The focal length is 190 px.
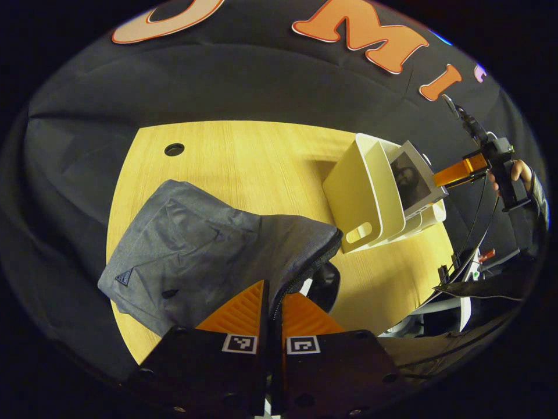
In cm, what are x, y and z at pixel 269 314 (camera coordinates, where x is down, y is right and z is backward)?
(7.3, -0.5, -9.7)

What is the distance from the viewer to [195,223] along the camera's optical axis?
1.006 ft

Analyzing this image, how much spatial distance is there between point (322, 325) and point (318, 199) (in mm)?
401

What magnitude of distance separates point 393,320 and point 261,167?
23.23 inches

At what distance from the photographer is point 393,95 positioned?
45.8 cm

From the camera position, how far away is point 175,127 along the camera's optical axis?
1.530 feet

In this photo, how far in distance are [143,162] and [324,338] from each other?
1.772ft

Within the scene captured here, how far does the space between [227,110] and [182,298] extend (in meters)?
0.560

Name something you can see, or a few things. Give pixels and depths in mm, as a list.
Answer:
- book (412, 183): 341 mm
- wooden desk (247, 157): 471 mm
- grey schoolbag (206, 250): 292 mm
- bookshelf (363, 198): 343 mm

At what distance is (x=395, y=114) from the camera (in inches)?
21.89

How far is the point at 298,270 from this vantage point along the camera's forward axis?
123 millimetres

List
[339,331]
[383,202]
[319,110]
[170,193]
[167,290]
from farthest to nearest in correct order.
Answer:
[319,110]
[383,202]
[170,193]
[167,290]
[339,331]

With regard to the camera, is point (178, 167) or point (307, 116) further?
point (307, 116)

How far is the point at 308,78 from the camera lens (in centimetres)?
39.4

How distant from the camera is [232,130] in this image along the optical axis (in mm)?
511

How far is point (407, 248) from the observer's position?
47.1 cm

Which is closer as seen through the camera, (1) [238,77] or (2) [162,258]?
(2) [162,258]

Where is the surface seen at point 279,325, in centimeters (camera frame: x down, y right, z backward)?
(7.2, 0.1, -8.5)
